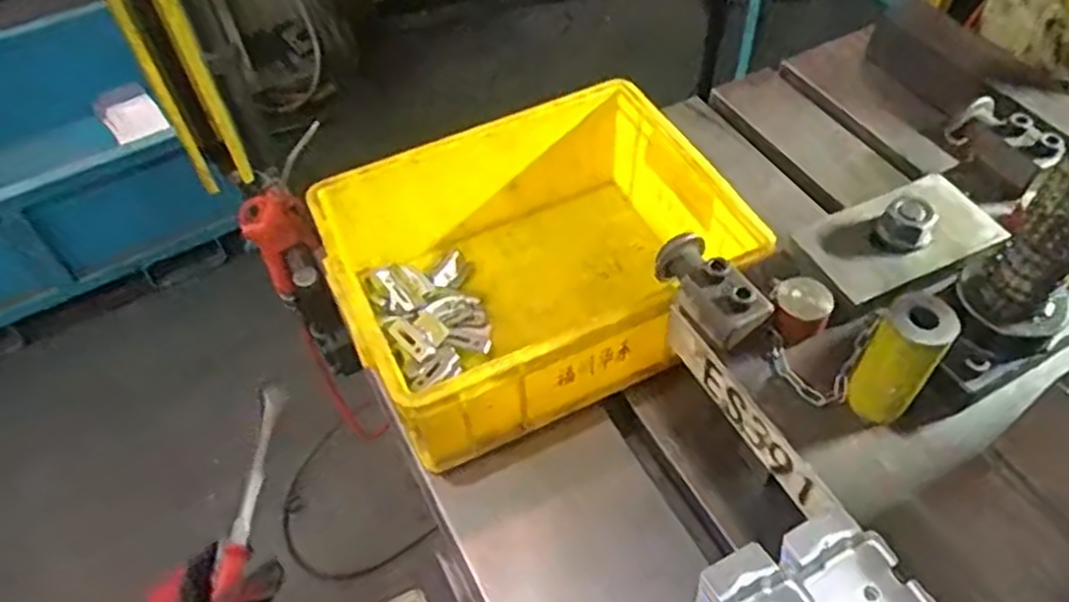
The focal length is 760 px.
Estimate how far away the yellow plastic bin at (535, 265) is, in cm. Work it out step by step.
Opposite edges: (353, 345), (723, 175)
Physical size ≈ 37.5 cm
Apparent size = sqrt((723 - 353)^2 + (345 - 175)^2) = 407 px
Depth = focal length * physical size / apparent size = 760 * 37.5 / 407 = 70.0 cm
